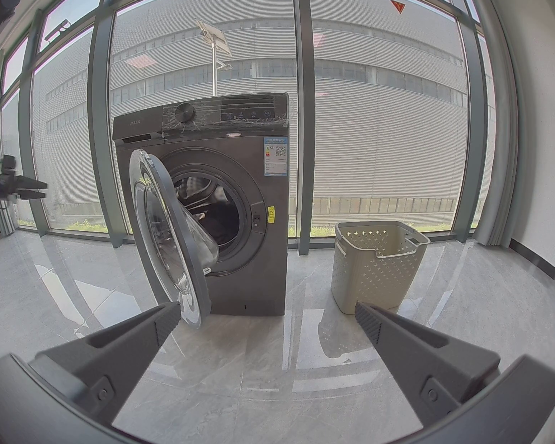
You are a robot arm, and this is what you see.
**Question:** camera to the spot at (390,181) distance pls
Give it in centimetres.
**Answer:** 116.8cm

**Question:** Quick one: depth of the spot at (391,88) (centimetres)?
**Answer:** 91.8cm

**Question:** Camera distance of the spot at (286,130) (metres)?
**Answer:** 0.481m

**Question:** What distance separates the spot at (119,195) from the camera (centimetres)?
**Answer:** 118.3cm

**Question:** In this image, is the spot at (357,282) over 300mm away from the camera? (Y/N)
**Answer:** Y

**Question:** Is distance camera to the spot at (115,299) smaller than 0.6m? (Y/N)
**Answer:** N

